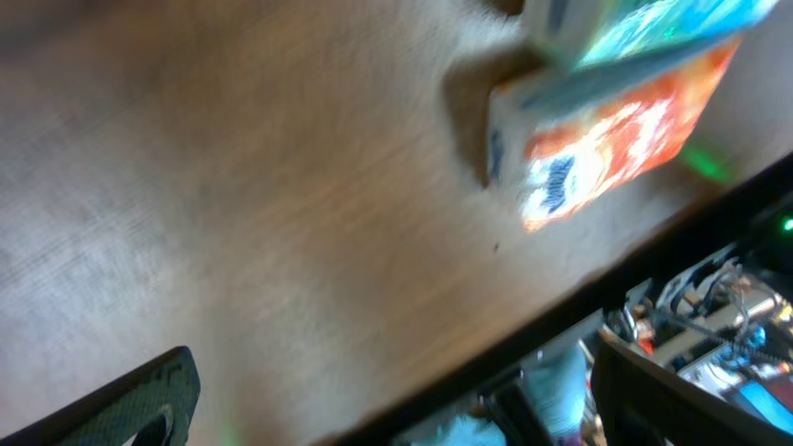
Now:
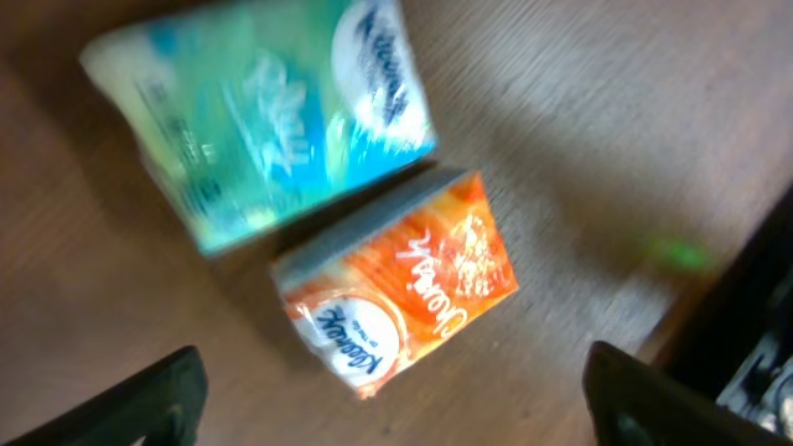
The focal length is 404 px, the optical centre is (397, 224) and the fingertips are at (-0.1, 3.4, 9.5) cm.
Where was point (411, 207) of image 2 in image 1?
[673, 66]
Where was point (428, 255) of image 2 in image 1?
[660, 117]
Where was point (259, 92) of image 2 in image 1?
out of view
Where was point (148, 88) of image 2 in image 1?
out of view
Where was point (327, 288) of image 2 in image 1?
[574, 134]
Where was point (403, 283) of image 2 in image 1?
[627, 141]
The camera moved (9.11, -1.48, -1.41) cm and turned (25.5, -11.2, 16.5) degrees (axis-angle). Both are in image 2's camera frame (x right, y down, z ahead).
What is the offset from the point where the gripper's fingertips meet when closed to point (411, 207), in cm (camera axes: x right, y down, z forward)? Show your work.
Match in image 1: (673, 66)
Lens distortion: small
Corrected for the turn = (673, 66) rotated by (-25.5, 11.2, -16.5) degrees = (728, 158)
Shift in x = 728 - 411 = 317 px
Pixels from centre = 728 - 397 = 331 px
Depth = (focal length · move right - pixels from centre · move ahead) / shift = (404 · 9.11 - 331 · (-1.41)) / 317 = (3680.44 - (-466.71)) / 317 = 4147.15 / 317 = 13.1 cm
Right of the camera = (x - centre x) · depth / focal length = (411 - 397) · 13.1 / 404 = 0.5 cm
Down from the camera = (y - centre y) · depth / focal length = (207 - 224) · 13.1 / 404 = -0.6 cm
Offset = (right, down, depth) - fingertips = (0.5, -0.6, 13.1) - (-0.1, 3.4, 9.5) = (0.6, -4.0, 3.6) cm
Between the fingers? no
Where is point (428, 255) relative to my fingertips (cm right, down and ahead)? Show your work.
Match in image 1: (660, 117)
Lens distortion: small
Corrected for the turn = (660, 117) rotated by (-25.5, 11.2, -16.5) degrees = (746, 207)
Shift in x = 746 - 428 = 318 px
Pixels from centre = 746 - 397 = 349 px
Depth = (focal length · move right - pixels from centre · move ahead) / shift = (404 · 9.11 - 349 · (-1.41)) / 318 = (3680.44 - (-492.09)) / 318 = 4172.53 / 318 = 13.1 cm
Right of the camera = (x - centre x) · depth / focal length = (428 - 397) · 13.1 / 404 = 1.0 cm
Down from the camera = (y - centre y) · depth / focal length = (255 - 224) · 13.1 / 404 = 1.0 cm
Offset = (right, down, depth) - fingertips = (1.0, 1.0, 13.1) - (-0.1, 3.4, 9.5) = (1.1, -2.4, 3.6) cm
Between the fingers? no
